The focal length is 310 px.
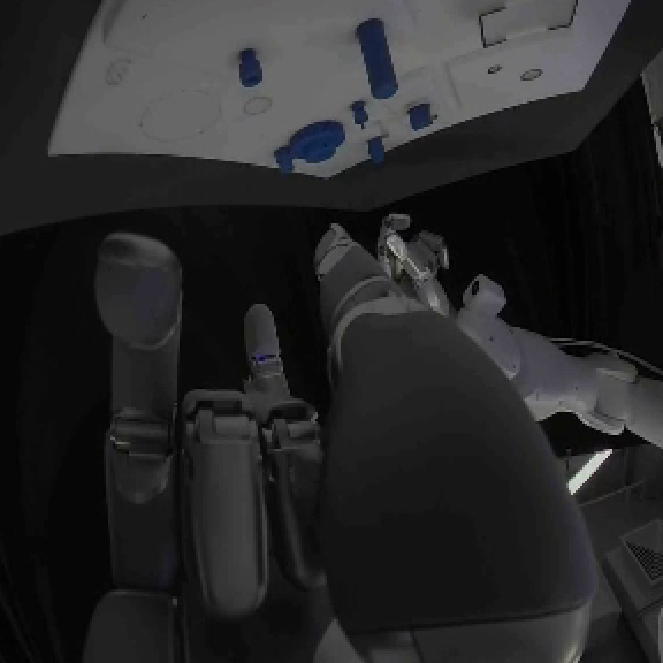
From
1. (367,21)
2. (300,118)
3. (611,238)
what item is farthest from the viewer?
(611,238)

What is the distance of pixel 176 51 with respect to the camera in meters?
0.127

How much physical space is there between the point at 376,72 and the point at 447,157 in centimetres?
44.7

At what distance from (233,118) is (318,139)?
9.7cm

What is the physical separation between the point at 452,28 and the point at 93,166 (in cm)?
30.0

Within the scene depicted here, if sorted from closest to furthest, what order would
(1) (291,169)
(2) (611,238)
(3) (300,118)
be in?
(3) (300,118)
(1) (291,169)
(2) (611,238)

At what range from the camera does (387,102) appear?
267 millimetres

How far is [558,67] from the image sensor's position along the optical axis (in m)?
0.217

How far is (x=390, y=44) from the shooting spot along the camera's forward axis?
0.562ft

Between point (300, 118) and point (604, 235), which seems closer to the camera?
point (300, 118)

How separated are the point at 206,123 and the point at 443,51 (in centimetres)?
20.0

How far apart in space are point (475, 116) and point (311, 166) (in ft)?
0.752

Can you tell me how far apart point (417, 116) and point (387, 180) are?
353 mm

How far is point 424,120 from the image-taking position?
0.287 metres

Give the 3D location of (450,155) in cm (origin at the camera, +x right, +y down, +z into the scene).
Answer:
(21.9, -26.7, 52.0)

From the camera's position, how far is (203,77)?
17.2cm

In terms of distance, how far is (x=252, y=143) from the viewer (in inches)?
11.61

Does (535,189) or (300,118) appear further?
(535,189)

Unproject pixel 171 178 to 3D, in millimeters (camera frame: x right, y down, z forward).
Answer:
(-175, -137, 300)

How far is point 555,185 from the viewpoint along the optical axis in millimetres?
1120

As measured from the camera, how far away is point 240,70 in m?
0.152

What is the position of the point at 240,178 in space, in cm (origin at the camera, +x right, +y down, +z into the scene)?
(-12.0, -16.3, 38.2)

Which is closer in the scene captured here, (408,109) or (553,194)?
(408,109)
